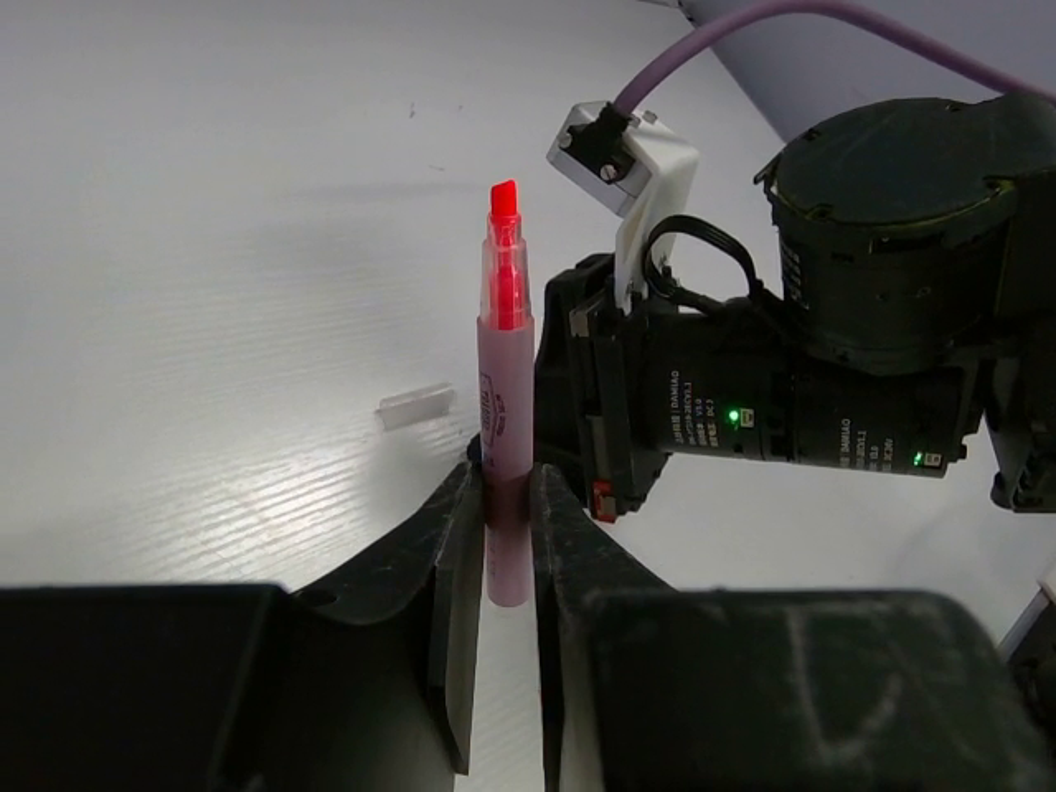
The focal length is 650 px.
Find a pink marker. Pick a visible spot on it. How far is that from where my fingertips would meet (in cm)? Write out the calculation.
Where the fingertips would meet: at (507, 475), depth ≈ 14.9 cm
Pink marker: at (504, 322), depth ≈ 12.4 cm
Ahead = object depth - fingertip depth = 12.4 - 14.9 = -2.5 cm
Right of the fingertips ≈ 0.0 cm
Down from the fingertips ≈ -3.2 cm
Total distance = √(ahead² + right² + down²) = √((-2.5)² + 0.0² + (-3.2)²) = 4.1 cm
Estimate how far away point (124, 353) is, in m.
0.28
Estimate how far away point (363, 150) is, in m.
0.41
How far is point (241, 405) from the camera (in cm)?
28.7
